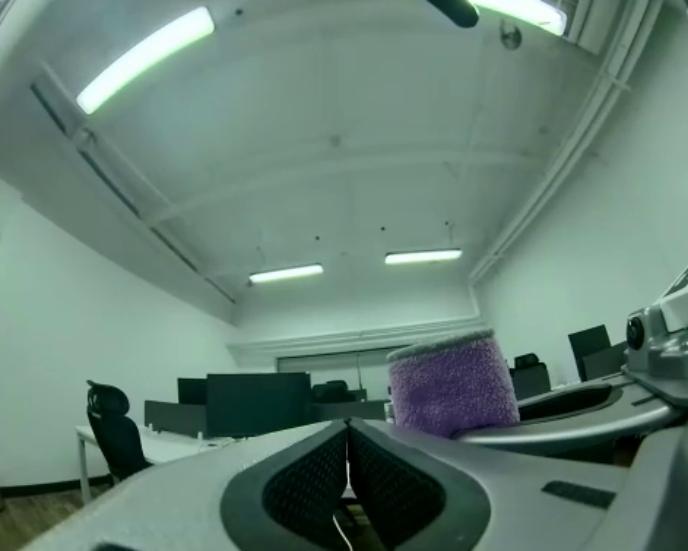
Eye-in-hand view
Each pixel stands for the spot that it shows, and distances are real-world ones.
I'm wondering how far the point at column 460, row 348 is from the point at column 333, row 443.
It's about 80 millimeters.
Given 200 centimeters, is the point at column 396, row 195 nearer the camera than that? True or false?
False.
